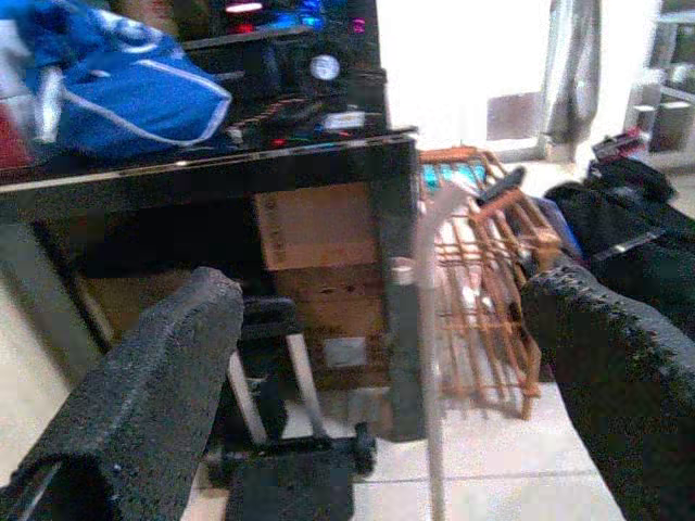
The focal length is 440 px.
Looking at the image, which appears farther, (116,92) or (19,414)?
(19,414)

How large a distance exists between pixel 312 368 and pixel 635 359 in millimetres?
1081

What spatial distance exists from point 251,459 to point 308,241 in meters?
0.49

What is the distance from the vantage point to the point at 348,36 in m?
1.02

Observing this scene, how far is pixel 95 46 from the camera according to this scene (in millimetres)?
687

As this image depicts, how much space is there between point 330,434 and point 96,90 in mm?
831

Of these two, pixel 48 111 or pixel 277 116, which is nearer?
pixel 48 111

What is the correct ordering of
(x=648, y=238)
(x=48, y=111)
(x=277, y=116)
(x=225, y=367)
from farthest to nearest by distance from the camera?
(x=648, y=238) > (x=277, y=116) > (x=48, y=111) > (x=225, y=367)

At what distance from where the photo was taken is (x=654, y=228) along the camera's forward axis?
993mm

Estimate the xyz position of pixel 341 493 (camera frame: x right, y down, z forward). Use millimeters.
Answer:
(-13, 463, 858)

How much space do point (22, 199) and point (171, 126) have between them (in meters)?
0.27

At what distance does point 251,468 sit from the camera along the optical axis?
0.92 m

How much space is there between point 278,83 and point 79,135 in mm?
478

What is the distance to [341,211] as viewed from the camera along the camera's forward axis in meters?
0.82

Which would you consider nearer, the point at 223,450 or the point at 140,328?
the point at 140,328

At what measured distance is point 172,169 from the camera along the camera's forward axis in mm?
666

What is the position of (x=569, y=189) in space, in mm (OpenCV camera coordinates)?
(580, -174, 1154)

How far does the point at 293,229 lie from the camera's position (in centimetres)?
84.3

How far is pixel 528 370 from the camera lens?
0.94 metres

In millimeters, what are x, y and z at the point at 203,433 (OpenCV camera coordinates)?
(-27, 33, 81)

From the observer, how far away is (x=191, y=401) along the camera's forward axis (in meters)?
0.08

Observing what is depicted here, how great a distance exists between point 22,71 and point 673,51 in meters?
1.77

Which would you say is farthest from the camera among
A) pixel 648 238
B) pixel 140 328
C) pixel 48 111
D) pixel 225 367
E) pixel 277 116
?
pixel 648 238
